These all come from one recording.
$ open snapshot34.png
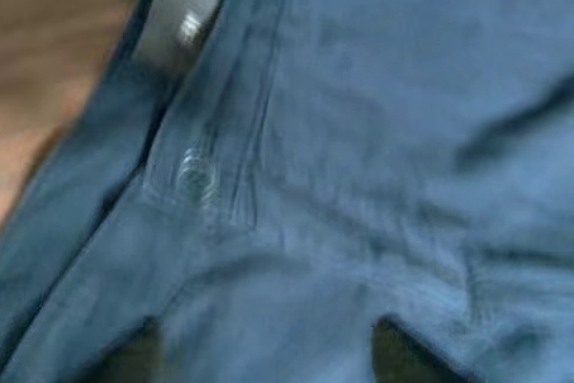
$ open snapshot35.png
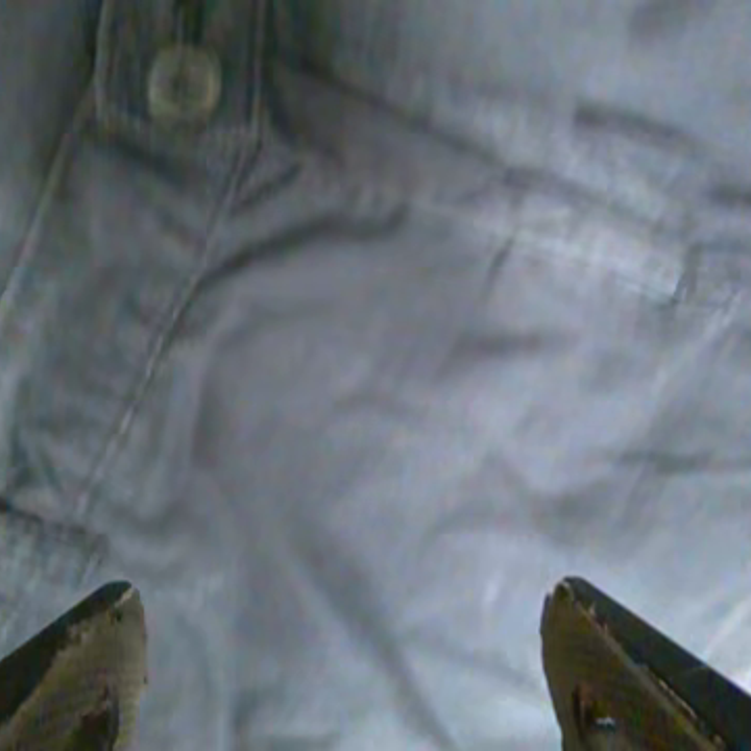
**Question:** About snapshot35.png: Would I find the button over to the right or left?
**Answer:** left

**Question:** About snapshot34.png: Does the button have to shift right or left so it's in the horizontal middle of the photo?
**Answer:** right

